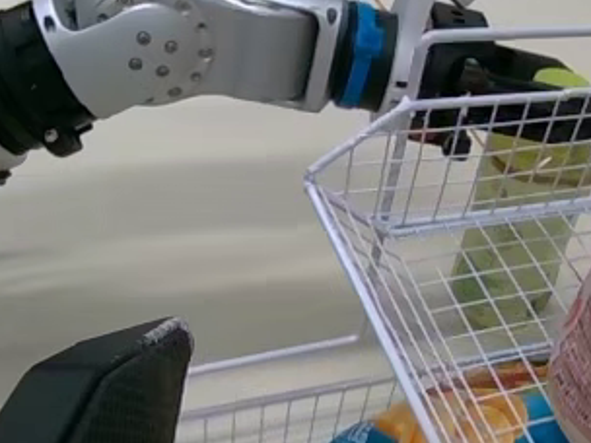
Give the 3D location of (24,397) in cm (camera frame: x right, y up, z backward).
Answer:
(-2.6, -1.7, -7.5)

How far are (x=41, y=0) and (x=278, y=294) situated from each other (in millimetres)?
203

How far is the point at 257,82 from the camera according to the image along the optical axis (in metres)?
0.363

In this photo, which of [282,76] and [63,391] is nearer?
[63,391]

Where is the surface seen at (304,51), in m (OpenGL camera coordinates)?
(0.004, 0.077, -0.356)

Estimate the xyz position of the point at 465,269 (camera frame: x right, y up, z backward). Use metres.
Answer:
(0.098, -0.028, -0.433)

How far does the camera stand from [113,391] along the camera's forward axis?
0.251 ft

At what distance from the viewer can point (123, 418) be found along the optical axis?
79mm

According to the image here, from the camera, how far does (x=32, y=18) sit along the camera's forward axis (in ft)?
1.111

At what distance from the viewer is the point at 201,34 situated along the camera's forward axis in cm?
33.8

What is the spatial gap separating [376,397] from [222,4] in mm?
211

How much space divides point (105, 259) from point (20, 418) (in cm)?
41.0

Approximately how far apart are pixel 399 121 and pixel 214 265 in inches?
9.25

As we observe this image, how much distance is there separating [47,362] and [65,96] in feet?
0.922

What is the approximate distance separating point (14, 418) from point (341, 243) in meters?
0.179

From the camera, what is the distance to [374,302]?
0.227 m

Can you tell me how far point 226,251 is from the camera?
48.2 cm

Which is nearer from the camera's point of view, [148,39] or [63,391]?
[63,391]

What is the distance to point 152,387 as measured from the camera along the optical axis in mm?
90

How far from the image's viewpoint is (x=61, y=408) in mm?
72
